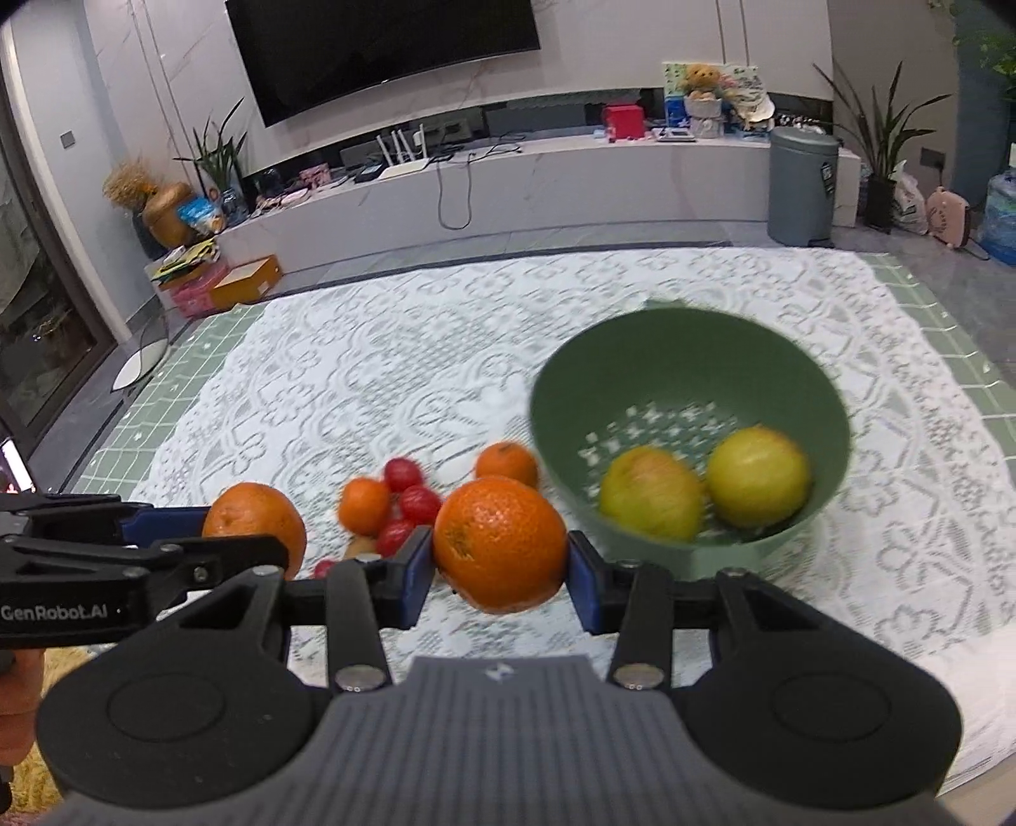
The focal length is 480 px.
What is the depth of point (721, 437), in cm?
33.4
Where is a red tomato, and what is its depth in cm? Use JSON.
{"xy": [404, 471], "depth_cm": 34.5}
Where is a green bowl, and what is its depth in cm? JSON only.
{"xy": [675, 380], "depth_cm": 34.9}
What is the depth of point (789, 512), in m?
0.24
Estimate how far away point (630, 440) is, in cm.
35.3
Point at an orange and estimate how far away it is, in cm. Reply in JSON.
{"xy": [499, 537], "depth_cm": 12.8}
